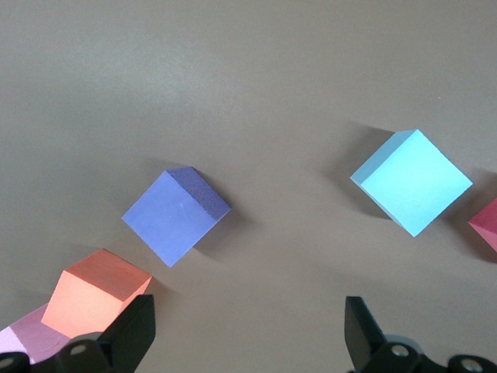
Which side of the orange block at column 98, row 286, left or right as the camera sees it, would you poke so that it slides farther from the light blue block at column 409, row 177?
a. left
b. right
b

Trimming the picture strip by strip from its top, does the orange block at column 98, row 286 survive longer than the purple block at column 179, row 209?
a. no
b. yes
b

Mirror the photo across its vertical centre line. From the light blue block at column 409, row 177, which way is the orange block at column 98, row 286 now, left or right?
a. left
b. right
b

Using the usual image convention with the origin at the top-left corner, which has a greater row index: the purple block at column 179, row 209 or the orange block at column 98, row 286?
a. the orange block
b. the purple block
a

